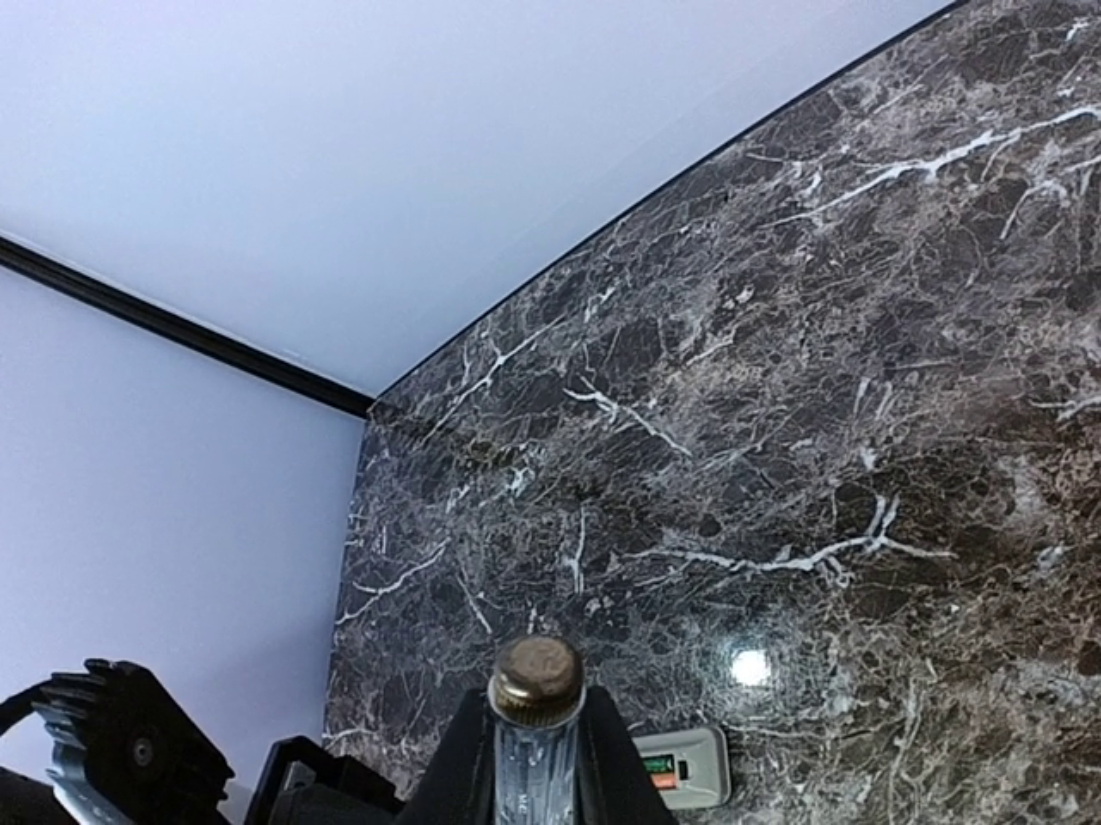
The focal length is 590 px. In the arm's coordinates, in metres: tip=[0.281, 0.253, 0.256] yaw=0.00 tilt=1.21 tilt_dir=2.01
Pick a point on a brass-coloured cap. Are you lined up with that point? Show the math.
Brass-coloured cap: pixel (537, 686)
Where the gripper would land, going straight down: (906, 692)
Offset right in the picture ≈ 0.017 m, ignoring height (the point only appears left of the landing spot because of the viewpoint)
Offset up in the picture ≈ 0.002 m
Picture right, in the arm's axes = (cos(yaw), sin(yaw)) = (cos(0.00), sin(0.00)) = (1.000, 0.000)
Picture up, in the arm's axes = (-sin(yaw), cos(yaw)) = (0.000, 1.000)
Move = offset right · picture right + offset up · picture up = 0.017 · (1.000, 0.000) + 0.002 · (0.000, 1.000) = (0.017, 0.002) m
Target = tip + move = (0.281, 0.253) + (0.017, 0.002) = (0.298, 0.255) m
Length of the move = √(0.017² + 0.002²) = 0.017 m
Lined up (within 0.02 m)? 0.017 < 0.02, so yes
